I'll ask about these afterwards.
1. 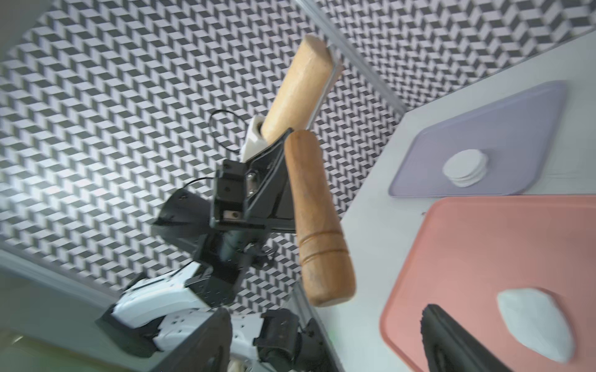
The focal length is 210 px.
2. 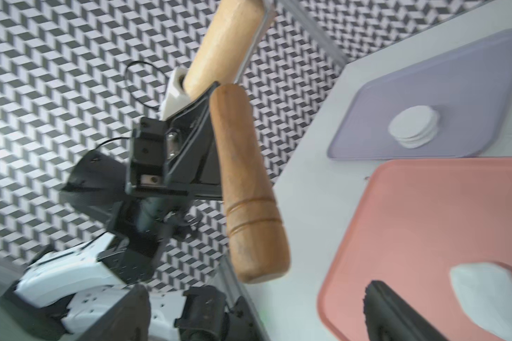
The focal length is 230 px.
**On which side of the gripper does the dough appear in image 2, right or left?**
Right.

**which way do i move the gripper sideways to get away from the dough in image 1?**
Left.

